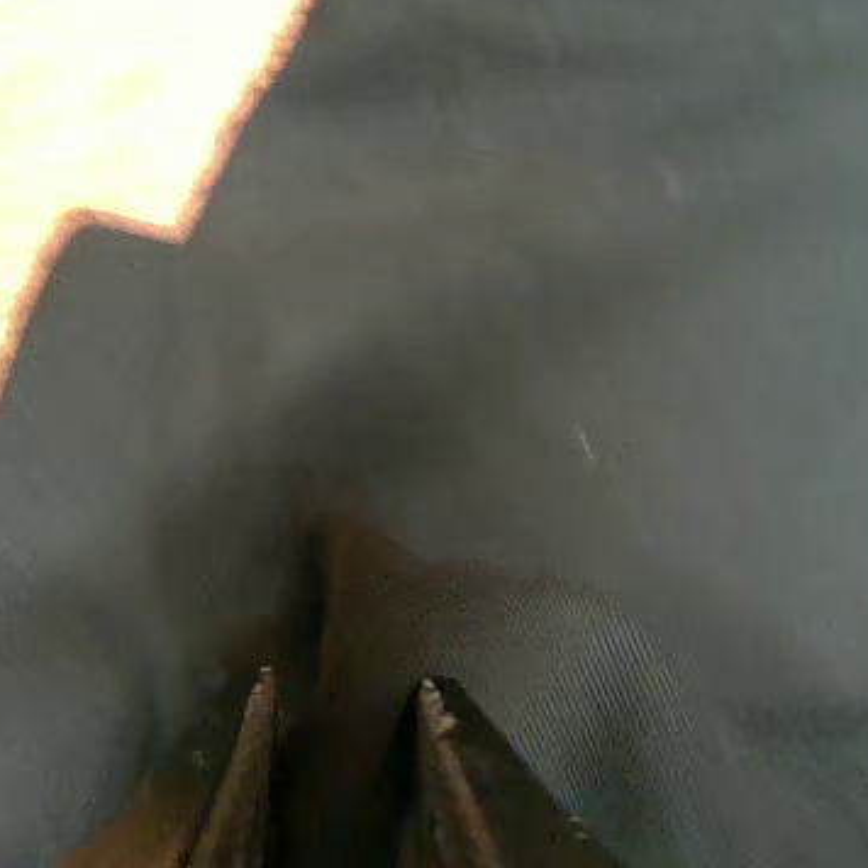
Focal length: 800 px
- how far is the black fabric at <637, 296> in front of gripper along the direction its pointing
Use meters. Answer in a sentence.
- The approach-axis offset between the TCP and the black fabric at <637, 296> is 0.102 m.
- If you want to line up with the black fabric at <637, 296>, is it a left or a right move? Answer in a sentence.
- With the gripper as reference, the black fabric at <637, 296> sits to the right.
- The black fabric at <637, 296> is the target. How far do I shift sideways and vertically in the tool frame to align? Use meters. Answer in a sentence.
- The gripper should go 0.065 m to the right and 0.021 m up.
